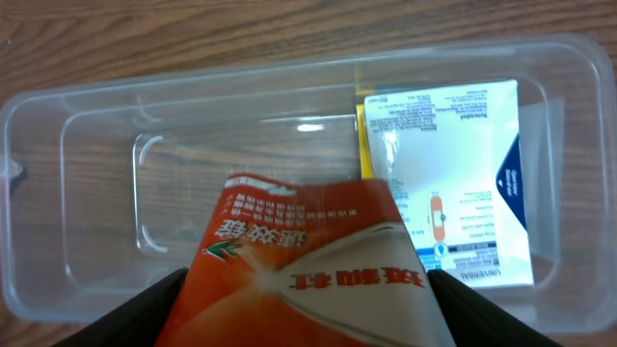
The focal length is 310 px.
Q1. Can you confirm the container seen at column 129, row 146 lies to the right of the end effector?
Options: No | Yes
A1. No

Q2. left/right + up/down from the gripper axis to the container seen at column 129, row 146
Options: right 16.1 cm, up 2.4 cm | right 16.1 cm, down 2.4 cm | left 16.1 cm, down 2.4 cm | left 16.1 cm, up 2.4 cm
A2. left 16.1 cm, down 2.4 cm

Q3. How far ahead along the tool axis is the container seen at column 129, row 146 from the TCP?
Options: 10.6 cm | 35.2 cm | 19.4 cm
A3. 19.4 cm

